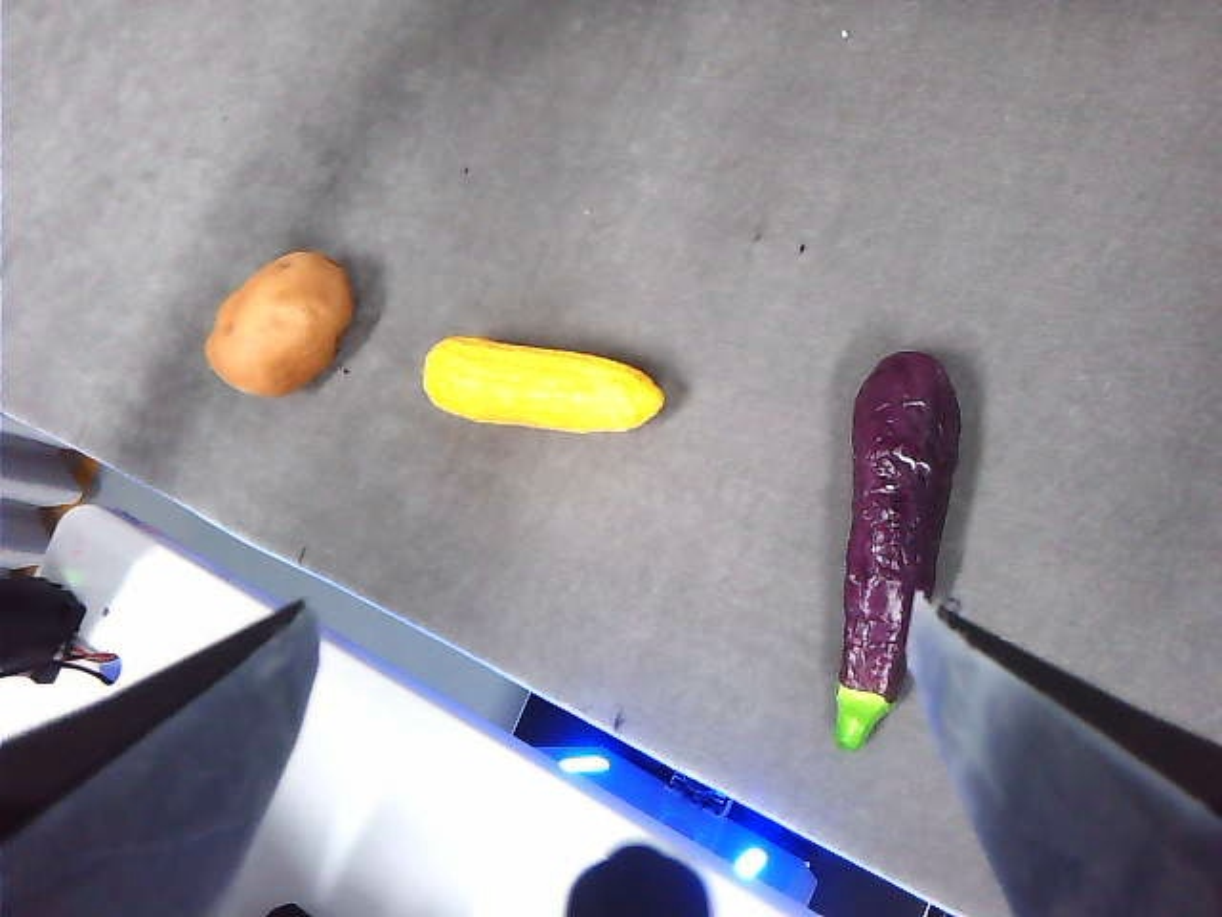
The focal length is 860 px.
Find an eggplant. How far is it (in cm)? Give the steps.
Pixel: (905, 409)
Endpoints: (890, 708), (910, 351)
Size in pixels = √((910 - 890)² + (708 - 351)²) = 358 px
Physical size ≈ 14.9 cm
Depth = focal length × physical size / size in pixels = 860 × 14.9 / 358 = 35.8 cm
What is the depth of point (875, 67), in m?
0.431
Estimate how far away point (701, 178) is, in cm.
45.7
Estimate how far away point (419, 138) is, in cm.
53.7
